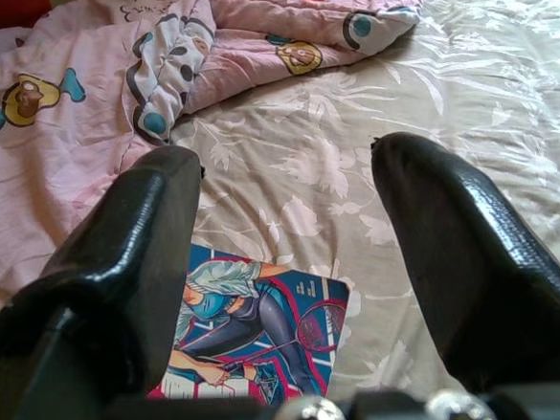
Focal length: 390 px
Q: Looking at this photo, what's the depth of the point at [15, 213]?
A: Estimated at 39.9cm.
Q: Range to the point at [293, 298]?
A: I'd estimate 37.0cm.
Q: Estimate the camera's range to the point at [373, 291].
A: Estimated at 38.6cm.
